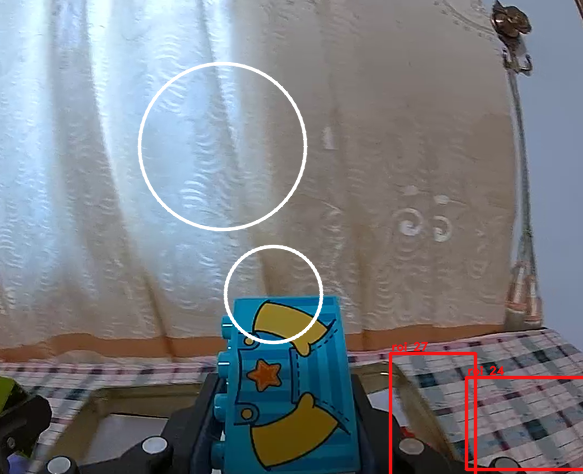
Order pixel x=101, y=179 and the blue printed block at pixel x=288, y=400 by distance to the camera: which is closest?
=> I'd say the blue printed block at pixel x=288, y=400.
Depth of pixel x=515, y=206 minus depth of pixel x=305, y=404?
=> That's about 25.0 centimeters.
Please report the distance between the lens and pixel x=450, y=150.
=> Roughly 32.2 centimeters from the viewpoint.
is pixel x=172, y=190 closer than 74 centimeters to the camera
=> Yep
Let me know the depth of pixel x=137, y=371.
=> 36.8 centimeters, roughly.
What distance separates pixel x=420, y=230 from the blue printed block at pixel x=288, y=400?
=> Best guess: 29.8 centimeters.
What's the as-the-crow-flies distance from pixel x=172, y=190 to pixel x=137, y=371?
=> approx 23.4 centimeters
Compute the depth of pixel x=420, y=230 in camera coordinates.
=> I'd estimate 34.3 centimeters.
